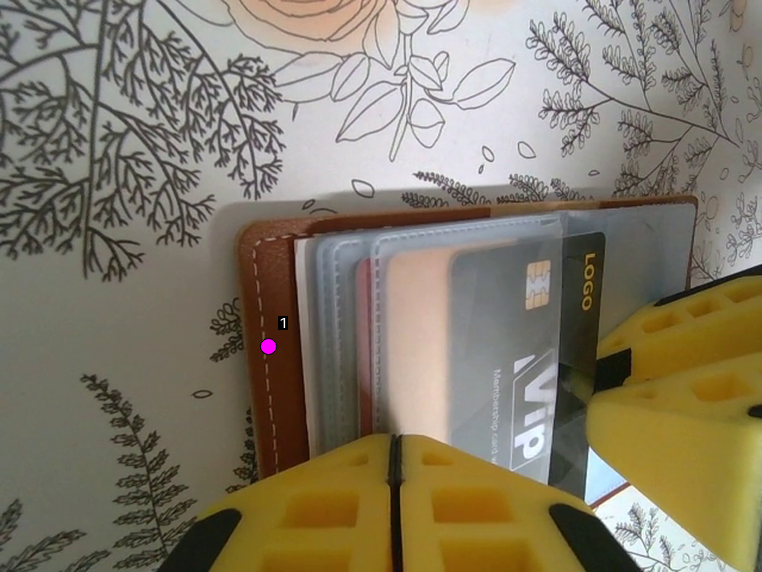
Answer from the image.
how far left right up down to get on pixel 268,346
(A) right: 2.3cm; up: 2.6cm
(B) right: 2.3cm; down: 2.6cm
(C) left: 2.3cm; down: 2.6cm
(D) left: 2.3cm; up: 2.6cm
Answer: D
